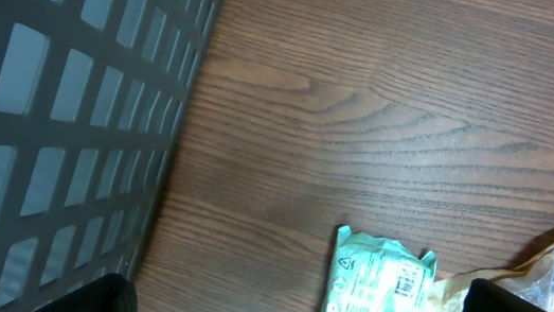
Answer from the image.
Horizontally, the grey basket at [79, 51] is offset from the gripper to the left.
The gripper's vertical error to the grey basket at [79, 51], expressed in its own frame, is 0.057m up.
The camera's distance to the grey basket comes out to 0.121m.
